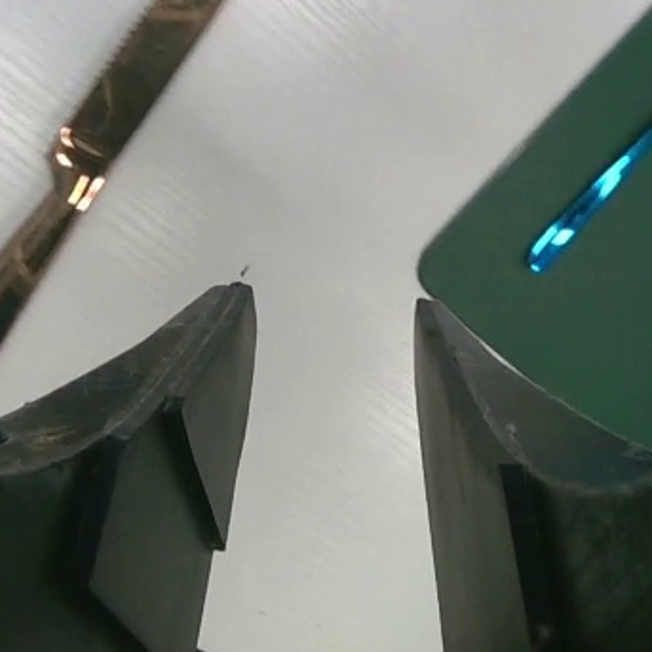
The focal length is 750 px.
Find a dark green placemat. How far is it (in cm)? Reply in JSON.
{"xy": [628, 329], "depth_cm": 32.3}
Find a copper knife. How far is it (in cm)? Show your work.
Position in the image: (160, 40)
Edge pixels: (70, 119), (120, 151)
Size in the image = √((120 - 70)² + (151 - 119)²) = 59 px
Real size ≈ 1.8 cm
Depth = focal length × real size / size in the image = 750 × 1.8 / 59 = 22.9 cm
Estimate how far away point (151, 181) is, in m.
0.252
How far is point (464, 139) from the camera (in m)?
0.274
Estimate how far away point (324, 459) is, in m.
0.308
